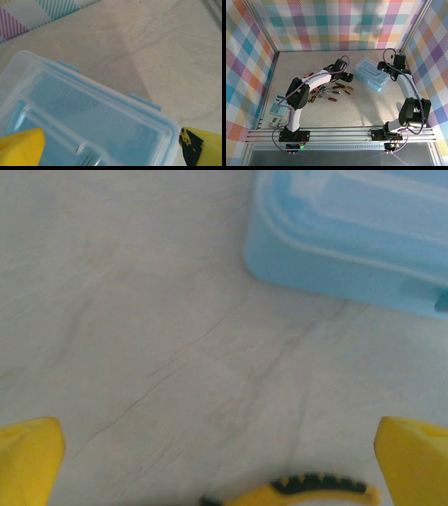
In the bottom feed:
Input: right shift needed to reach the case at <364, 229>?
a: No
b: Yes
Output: b
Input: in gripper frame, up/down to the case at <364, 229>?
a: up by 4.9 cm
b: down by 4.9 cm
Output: a
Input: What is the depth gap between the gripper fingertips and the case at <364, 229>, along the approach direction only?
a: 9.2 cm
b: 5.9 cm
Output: b
